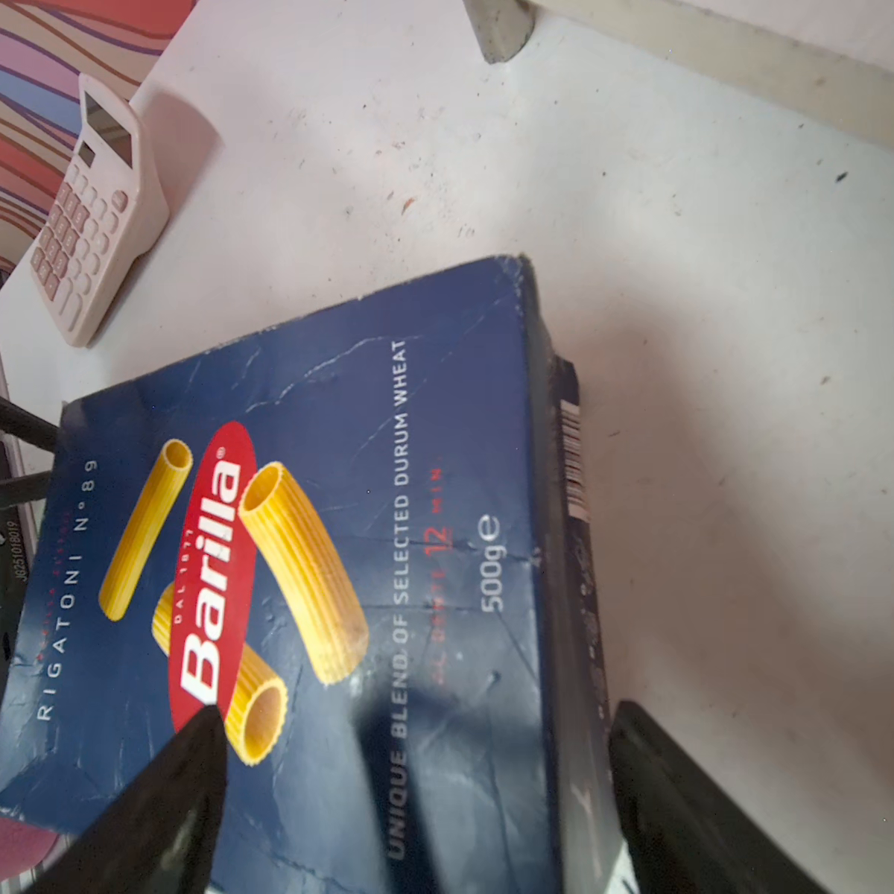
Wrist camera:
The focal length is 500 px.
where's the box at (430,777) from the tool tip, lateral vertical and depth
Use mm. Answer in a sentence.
The end effector reaches the box with its fingertips after moving 5 mm to the right, 13 mm down and 0 mm back.

